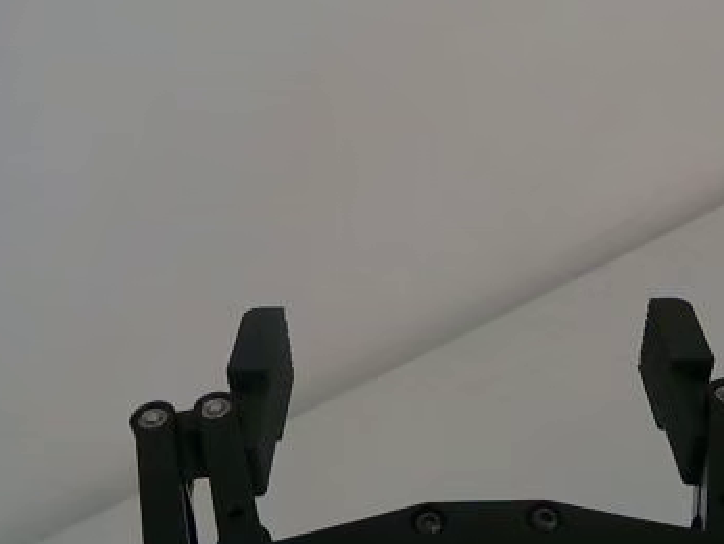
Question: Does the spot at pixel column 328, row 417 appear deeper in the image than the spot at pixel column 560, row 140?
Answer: No

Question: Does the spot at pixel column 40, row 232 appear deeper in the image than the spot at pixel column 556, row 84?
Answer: No

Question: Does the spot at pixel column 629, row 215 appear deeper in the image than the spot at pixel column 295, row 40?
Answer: Yes

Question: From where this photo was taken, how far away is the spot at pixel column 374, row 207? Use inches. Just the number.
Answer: 13.9

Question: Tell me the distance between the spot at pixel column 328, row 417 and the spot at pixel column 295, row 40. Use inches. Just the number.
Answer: 5.7

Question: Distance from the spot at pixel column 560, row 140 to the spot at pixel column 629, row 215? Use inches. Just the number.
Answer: 2.4

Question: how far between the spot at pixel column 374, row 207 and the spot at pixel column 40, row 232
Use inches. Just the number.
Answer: 5.1

